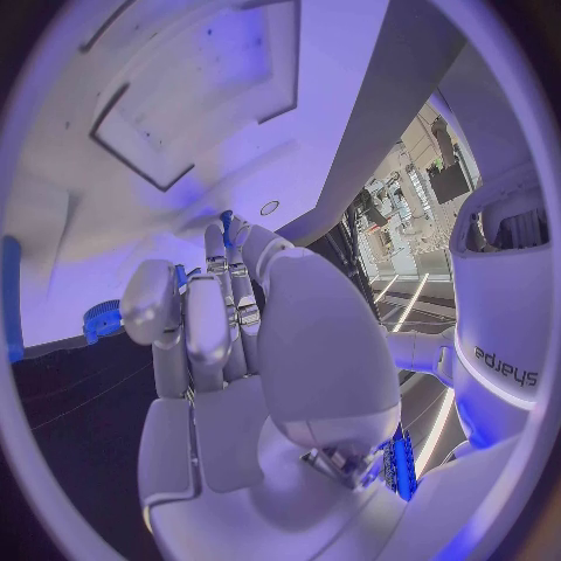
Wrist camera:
**Camera distance of point <307, 149>?**
11.1 cm.

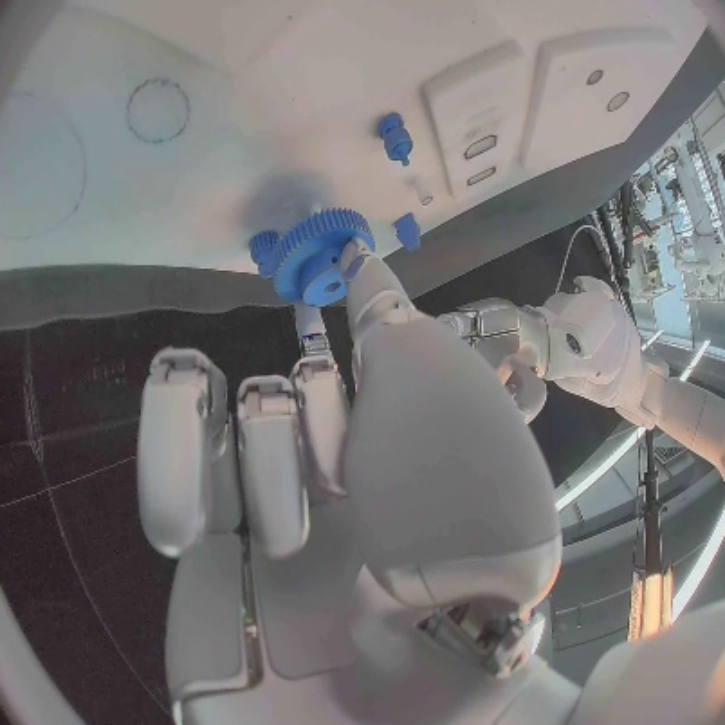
**Camera distance of point <412, 170>?**
14.4 cm.

